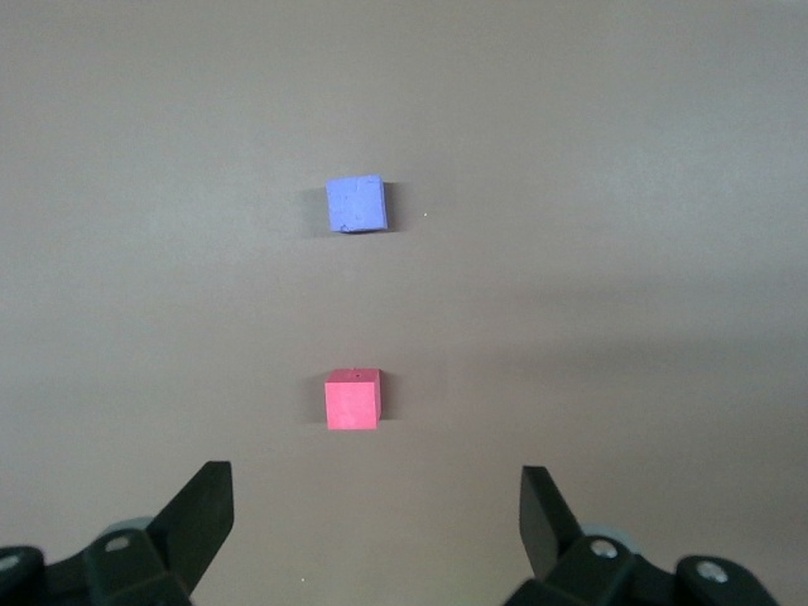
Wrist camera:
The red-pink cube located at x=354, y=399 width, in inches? 2.7 inches
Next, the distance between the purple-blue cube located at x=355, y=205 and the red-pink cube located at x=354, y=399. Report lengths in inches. 9.1 inches
